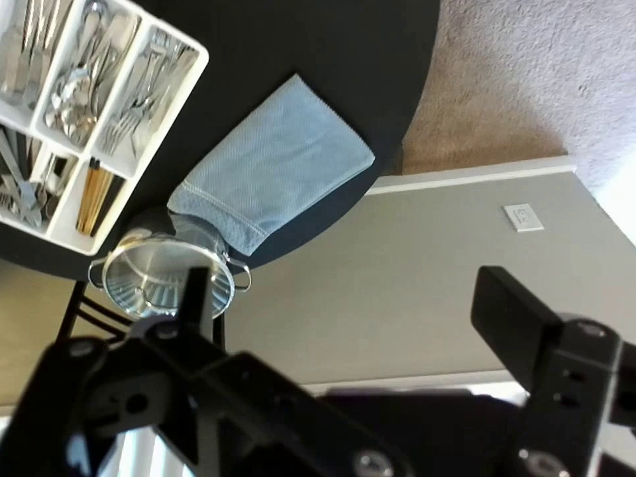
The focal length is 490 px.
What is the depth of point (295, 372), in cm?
127.5
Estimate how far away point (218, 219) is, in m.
0.934
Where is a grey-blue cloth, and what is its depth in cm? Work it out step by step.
Pixel: (292, 153)
Opposite edges: (215, 226), (337, 114)
Apparent span = sqrt((337 - 215)^2 + (226 - 114)^2) = 166 px
True span: about 30.9 cm
Distance from the camera = focal length * true span / apparent span = 490 * 30.9 / 166 = 91.2 cm
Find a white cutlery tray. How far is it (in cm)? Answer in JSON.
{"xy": [18, 118], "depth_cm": 79.0}
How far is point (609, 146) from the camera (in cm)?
170.3
